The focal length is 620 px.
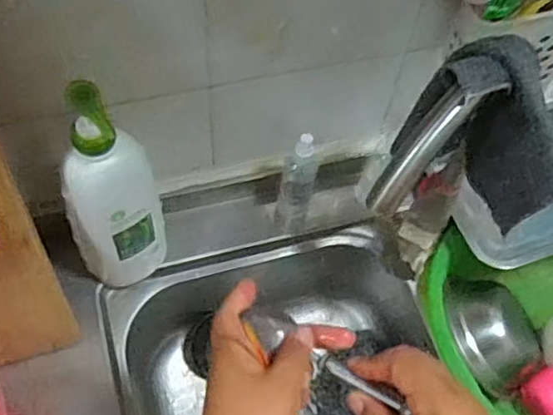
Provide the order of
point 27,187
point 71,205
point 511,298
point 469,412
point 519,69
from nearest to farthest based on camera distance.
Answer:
point 469,412, point 519,69, point 71,205, point 27,187, point 511,298

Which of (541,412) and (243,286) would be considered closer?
(243,286)

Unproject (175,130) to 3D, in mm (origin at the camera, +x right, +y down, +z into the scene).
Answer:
(-117, -88, 717)

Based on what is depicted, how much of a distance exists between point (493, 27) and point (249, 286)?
352 millimetres

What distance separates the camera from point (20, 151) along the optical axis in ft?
2.034

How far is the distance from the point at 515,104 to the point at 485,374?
394mm

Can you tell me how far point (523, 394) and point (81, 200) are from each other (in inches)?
22.72

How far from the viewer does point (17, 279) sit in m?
0.579

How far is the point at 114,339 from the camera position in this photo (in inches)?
27.47

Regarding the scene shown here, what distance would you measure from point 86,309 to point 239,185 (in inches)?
9.07

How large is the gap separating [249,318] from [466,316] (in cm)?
38.5

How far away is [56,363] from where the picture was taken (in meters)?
0.660

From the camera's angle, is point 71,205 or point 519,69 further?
point 71,205

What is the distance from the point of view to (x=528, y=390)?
765mm

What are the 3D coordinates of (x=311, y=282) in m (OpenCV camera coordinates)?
(0.051, 0.109, 0.898)

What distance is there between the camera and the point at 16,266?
56.7cm

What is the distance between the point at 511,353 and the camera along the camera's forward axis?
0.717 meters

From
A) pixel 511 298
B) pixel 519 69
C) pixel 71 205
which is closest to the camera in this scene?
pixel 519 69

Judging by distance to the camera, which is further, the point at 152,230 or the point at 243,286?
the point at 152,230

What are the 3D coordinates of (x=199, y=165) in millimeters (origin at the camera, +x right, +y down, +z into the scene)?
(-91, -49, 742)

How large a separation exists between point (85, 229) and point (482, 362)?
47.0 cm

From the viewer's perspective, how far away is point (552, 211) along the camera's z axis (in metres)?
0.845

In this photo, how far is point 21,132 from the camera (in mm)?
612
